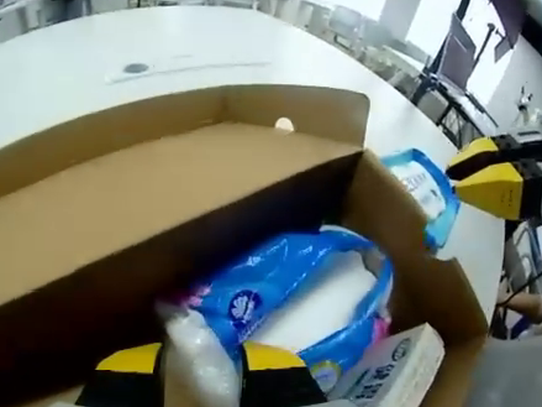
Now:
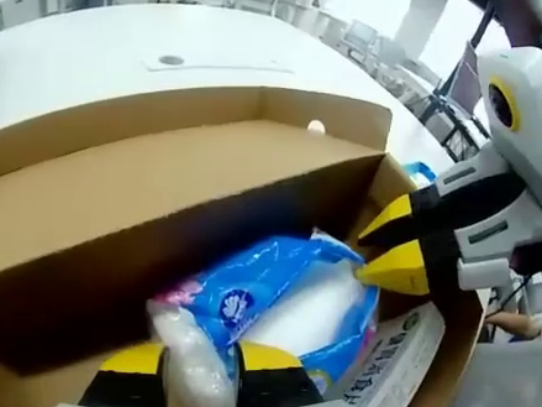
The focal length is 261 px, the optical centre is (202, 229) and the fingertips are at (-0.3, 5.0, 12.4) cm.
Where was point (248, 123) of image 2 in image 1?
[211, 129]
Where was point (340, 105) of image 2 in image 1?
[307, 98]
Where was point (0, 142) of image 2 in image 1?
out of view
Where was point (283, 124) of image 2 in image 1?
[251, 125]
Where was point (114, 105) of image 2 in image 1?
[72, 128]
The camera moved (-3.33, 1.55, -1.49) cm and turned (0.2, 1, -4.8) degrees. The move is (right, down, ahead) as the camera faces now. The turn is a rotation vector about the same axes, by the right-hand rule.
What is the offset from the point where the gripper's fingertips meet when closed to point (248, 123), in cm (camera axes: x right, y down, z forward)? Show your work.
Same point in image 1: (211, 129)
Lens distortion: too large to triangulate
Estimated depth ≈ 25.0 cm
Right of the camera ≈ 4.8 cm
Down from the camera ≈ -10.9 cm
Offset = (right, down, depth) − fingertips = (4.8, -10.9, 25.0) − (-0.3, 5.0, 12.4) = (5.1, -15.9, 12.6) cm
Would closing now pinch that exact spot? no
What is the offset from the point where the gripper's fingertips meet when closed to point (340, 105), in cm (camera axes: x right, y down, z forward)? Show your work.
Same point in image 1: (307, 98)
Lens distortion: too large to triangulate
Estimated depth ≈ 18.9 cm
Right of the camera ≈ 12.2 cm
Down from the camera ≈ -10.9 cm
Offset = (right, down, depth) − fingertips = (12.2, -10.9, 18.9) − (-0.3, 5.0, 12.4) = (12.5, -15.9, 6.5) cm
Would closing now pinch that exact spot? no
